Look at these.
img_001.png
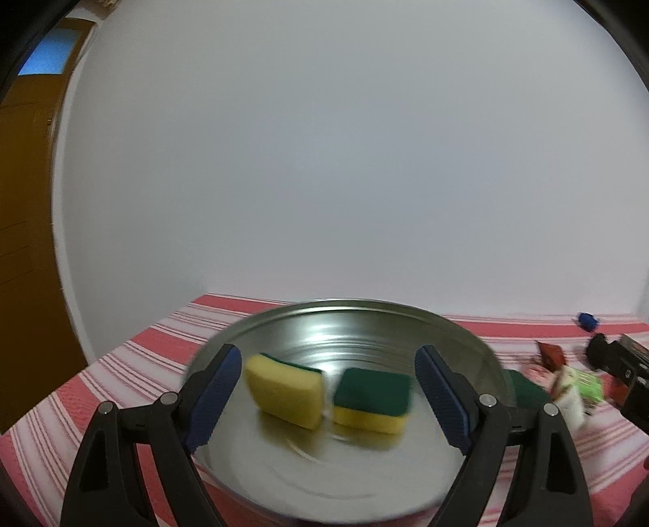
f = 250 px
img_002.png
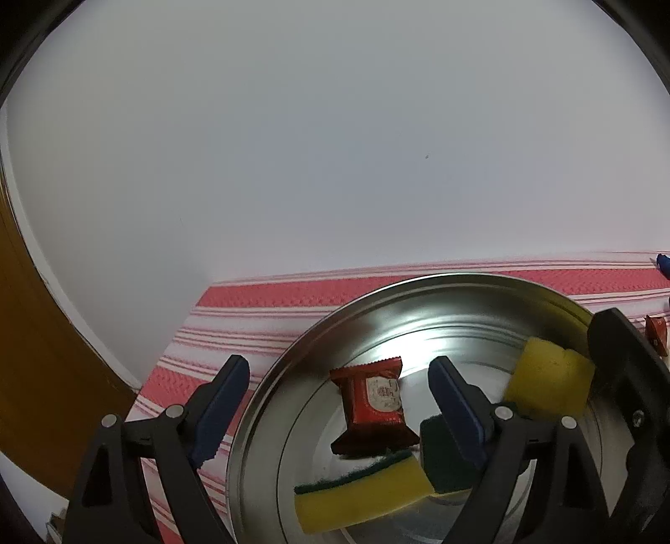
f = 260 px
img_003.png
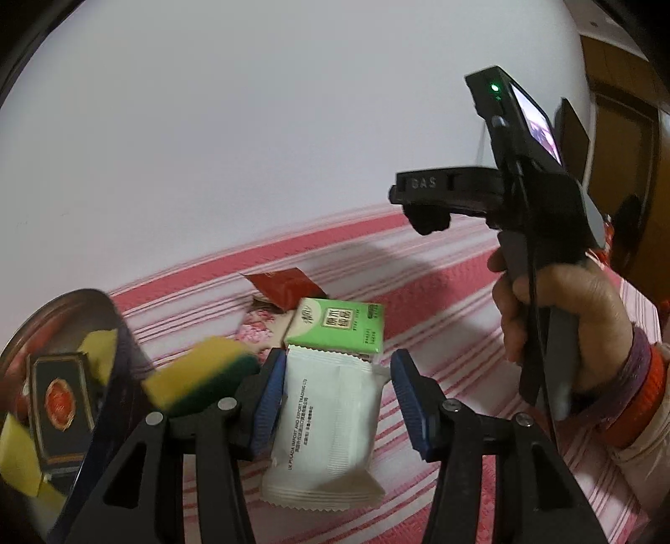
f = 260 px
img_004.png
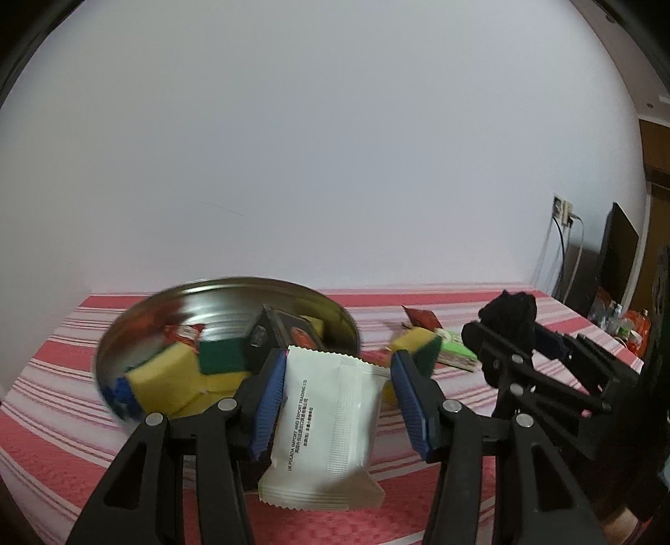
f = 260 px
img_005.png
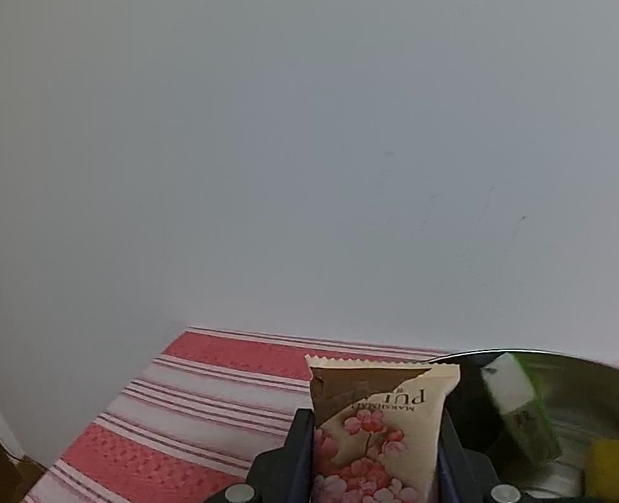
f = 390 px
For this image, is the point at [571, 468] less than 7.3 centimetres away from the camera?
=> No.
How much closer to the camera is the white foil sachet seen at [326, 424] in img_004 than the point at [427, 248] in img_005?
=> 28.2 centimetres.
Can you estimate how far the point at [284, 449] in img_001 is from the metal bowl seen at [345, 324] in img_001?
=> Around 15.3 centimetres.
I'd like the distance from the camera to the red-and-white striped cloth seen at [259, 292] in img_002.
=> Around 37.1 centimetres.
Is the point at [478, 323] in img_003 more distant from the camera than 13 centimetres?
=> Yes.
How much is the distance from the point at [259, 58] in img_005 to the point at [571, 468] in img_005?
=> Around 42.8 centimetres.
